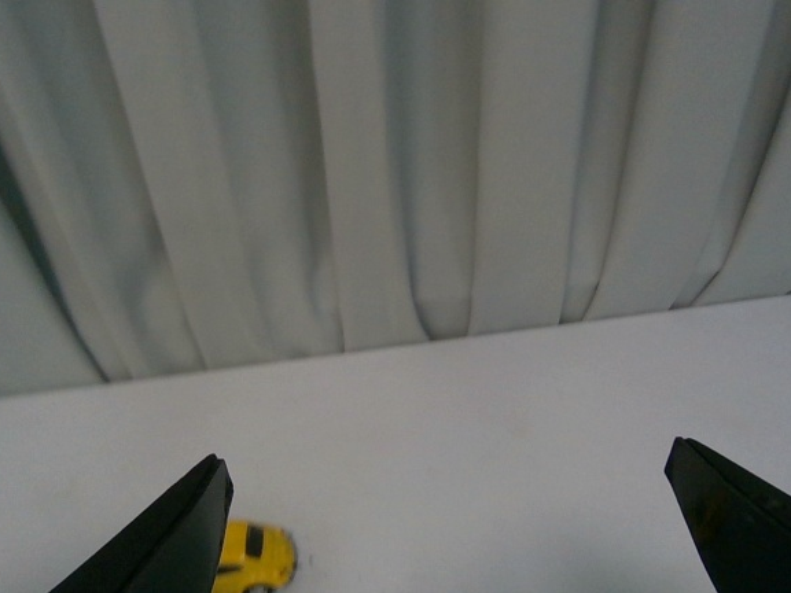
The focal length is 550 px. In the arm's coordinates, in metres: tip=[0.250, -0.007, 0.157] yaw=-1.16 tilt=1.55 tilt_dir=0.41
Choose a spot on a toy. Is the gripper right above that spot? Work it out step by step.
Toy: pixel (260, 556)
Spot straight below the gripper: below the picture
Error right in the picture ~ -0.105 m
Error up in the picture ~ 0.148 m
Picture right, in the arm's axes = (cos(yaw), sin(yaw)) = (cos(-1.16), sin(-1.16)) = (0.399, -0.917)
Picture up, in the arm's axes = (-sin(yaw), cos(yaw)) = (0.917, 0.399)
Move = error right * picture right + error up * picture up = -0.105 * (0.399, -0.917) + 0.148 * (0.917, 0.399) = (0.094, 0.155) m
Target = tip + move = (0.250, -0.007) + (0.094, 0.155) = (0.344, 0.148) m
Length of the move = sqrt(0.094**2 + 0.155**2) = 0.181 m
Lined up (within 0.02 m)? 0.181 >= 0.02, so no
